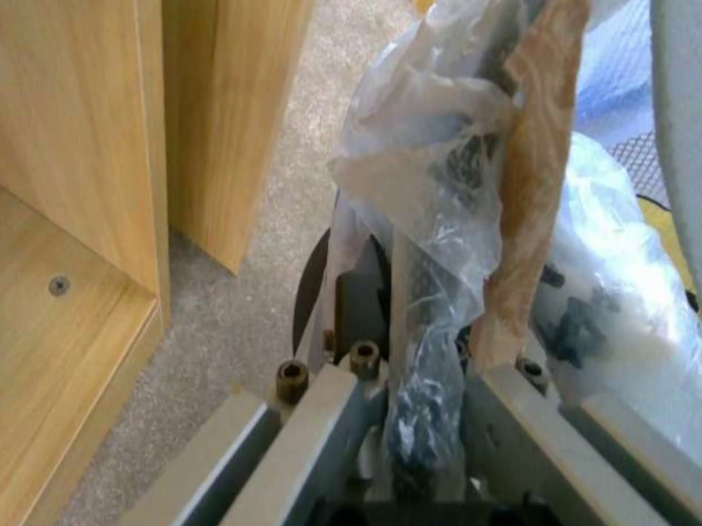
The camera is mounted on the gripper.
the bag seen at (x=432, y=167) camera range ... 101 millimetres.
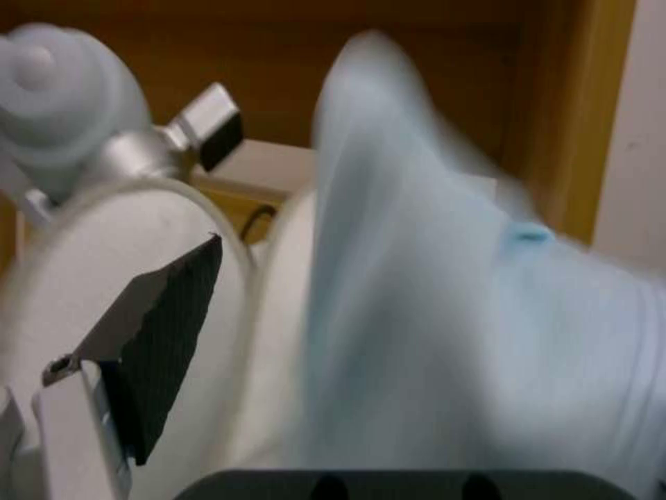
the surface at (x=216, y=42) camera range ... 707 millimetres.
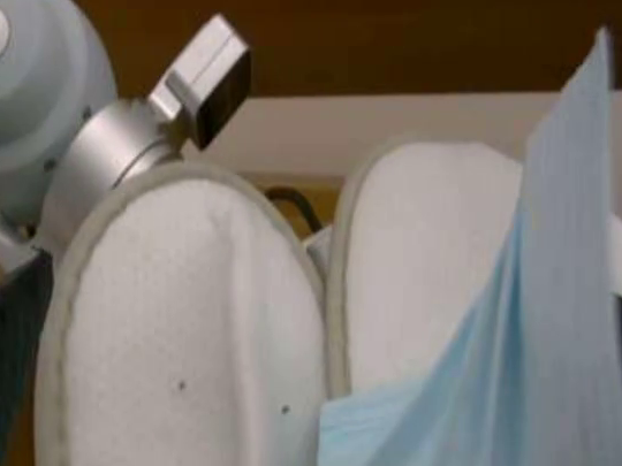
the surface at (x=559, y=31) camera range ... 651 millimetres.
